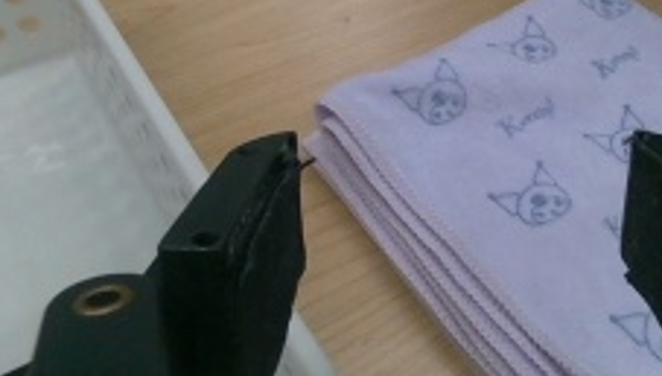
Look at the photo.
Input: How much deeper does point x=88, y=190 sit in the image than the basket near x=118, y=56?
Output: 7.3 cm
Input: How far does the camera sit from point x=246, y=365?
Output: 7.5 cm
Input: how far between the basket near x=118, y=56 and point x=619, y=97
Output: 19.3 cm
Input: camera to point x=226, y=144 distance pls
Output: 28.5 cm
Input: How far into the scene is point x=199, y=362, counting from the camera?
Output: 7.5 cm
